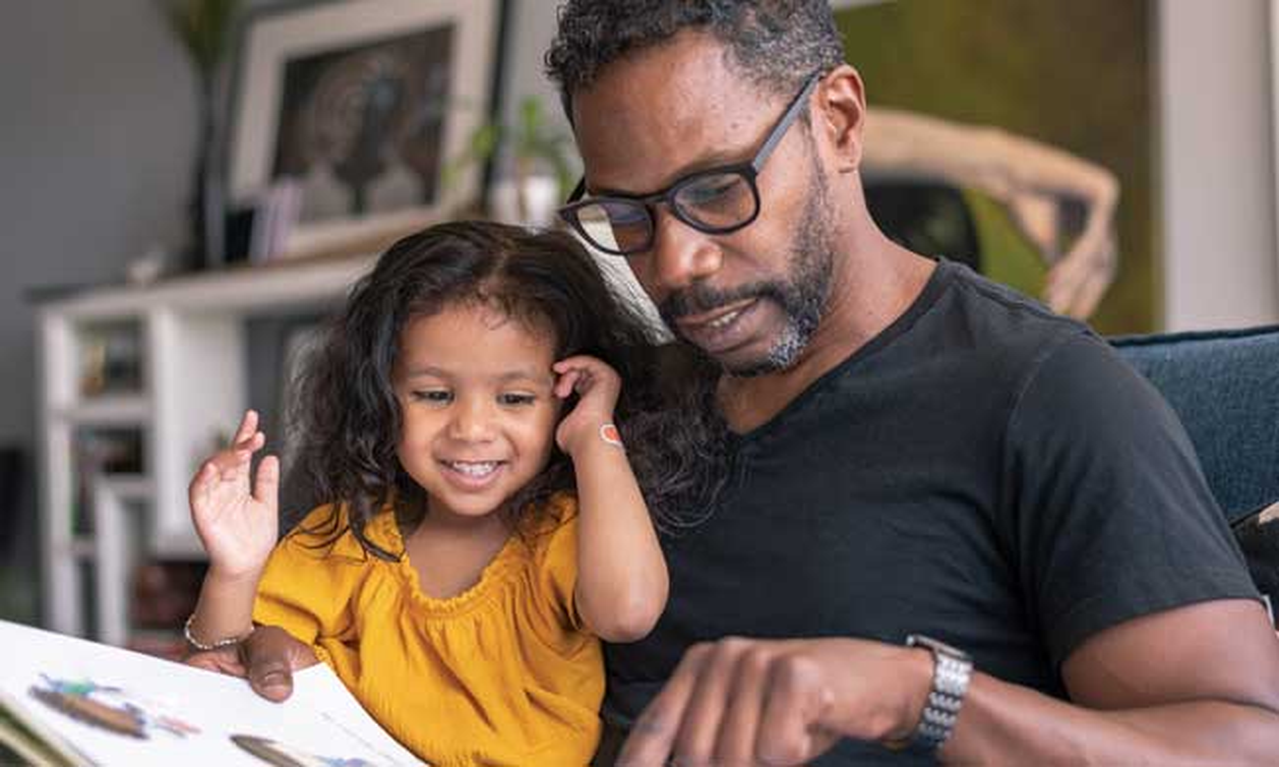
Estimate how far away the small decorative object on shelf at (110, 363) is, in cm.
465.2
